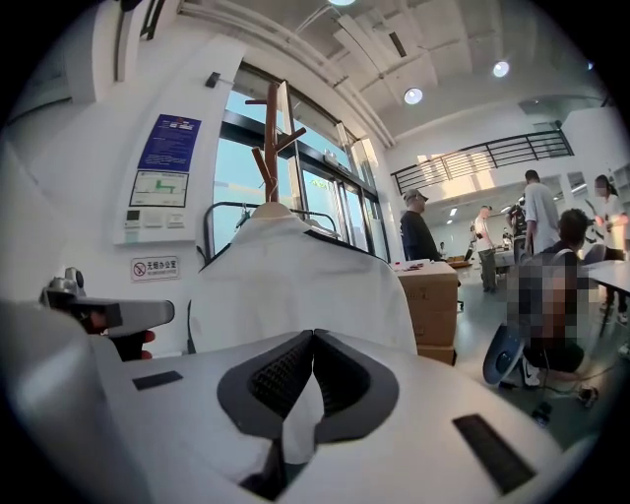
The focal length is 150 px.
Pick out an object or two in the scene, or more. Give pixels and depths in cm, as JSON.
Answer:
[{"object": "garment", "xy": [296, 286], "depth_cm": 25.0}]

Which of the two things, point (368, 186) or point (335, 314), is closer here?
point (335, 314)

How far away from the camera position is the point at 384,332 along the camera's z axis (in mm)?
210

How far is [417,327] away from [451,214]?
15.631ft

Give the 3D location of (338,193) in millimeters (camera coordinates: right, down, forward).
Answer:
(357, -953, 2212)

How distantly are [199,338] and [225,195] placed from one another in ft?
3.871

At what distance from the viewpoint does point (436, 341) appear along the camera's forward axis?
0.379 metres

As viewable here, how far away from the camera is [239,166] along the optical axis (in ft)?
4.033

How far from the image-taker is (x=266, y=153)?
0.327m

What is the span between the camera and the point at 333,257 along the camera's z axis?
250mm

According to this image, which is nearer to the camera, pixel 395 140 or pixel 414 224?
pixel 414 224

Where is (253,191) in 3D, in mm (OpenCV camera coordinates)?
(-593, -605, 1308)

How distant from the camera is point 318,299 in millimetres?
239

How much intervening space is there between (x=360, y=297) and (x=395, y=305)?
0.059 m

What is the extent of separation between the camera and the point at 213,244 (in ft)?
2.293

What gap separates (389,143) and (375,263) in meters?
5.691

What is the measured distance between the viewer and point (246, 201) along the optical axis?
4.066ft

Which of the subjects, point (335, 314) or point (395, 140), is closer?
point (335, 314)
